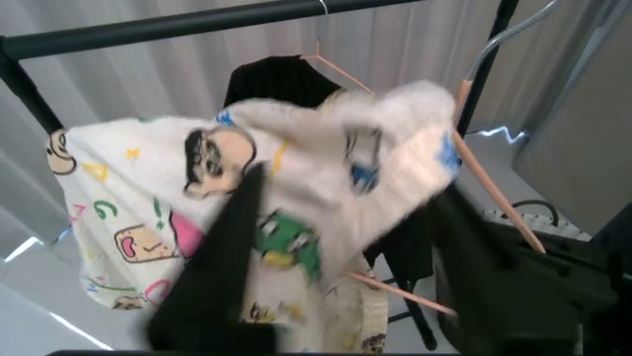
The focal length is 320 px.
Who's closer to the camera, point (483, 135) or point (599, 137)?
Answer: point (599, 137)
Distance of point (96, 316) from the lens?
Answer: 4.1 ft
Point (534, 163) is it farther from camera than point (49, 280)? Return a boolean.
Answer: true
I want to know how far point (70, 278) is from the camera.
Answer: 4.4 ft
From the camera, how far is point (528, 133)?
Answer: 5.7 ft
